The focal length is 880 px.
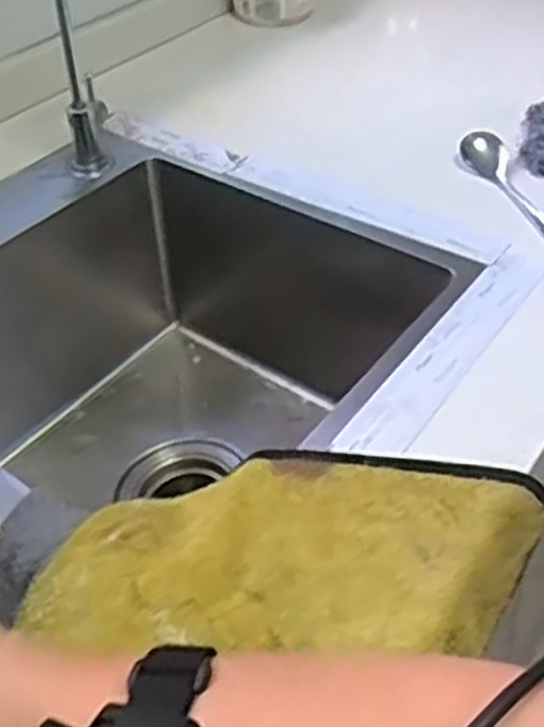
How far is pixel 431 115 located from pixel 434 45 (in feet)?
0.331

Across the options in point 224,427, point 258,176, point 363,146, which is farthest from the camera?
point 363,146

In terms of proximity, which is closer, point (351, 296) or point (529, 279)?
point (529, 279)

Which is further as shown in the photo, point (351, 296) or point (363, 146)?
point (363, 146)

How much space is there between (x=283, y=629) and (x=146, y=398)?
0.446 m

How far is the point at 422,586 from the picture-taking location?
455mm

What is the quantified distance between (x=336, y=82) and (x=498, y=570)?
0.873 metres

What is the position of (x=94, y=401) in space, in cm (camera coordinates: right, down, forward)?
(-16.2, 3.1, 83.2)

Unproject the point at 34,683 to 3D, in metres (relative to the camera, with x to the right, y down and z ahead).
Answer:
(-0.082, 0.108, 0.333)

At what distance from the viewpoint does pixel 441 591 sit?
44.7cm

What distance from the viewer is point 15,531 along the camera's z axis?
494mm

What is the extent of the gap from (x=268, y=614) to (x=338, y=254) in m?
0.519

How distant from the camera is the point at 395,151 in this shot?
1253 millimetres

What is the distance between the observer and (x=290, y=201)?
71.1 centimetres

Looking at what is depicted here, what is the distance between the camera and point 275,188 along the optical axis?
0.724 m

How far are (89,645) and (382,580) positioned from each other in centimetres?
14.2

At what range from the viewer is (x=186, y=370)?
86.5 cm

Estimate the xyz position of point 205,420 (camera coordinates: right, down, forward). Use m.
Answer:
(-0.060, 0.049, 0.831)

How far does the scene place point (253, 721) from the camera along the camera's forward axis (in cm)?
31.1

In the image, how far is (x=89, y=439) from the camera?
31.81 inches

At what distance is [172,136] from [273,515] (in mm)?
433

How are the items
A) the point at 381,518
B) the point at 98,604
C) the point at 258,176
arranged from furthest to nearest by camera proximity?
1. the point at 258,176
2. the point at 381,518
3. the point at 98,604
